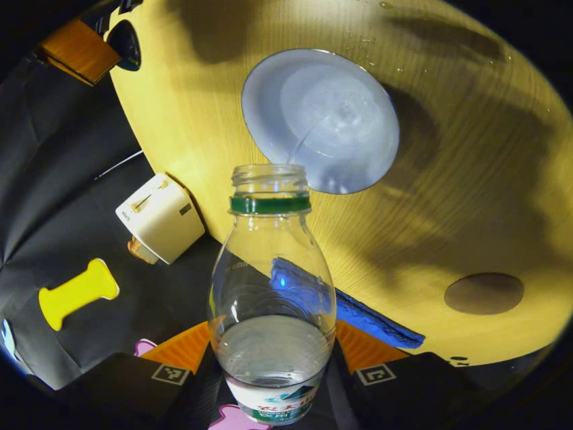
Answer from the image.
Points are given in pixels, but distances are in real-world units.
### What is the Euclidean distance between the spot at pixel 342,327 and the spot at pixel 95,155? Round it.
0.90 m

### distance from the spot at pixel 325,154 to the spot at pixel 127,219? Round it.
0.45 m

### Would the spot at pixel 342,327 be more than 0.14 m from the camera in this shot? (Y/N)
N

### Compute the norm of the vector from the spot at pixel 220,330 to the spot at pixel 378,186. Round it.
0.17 m

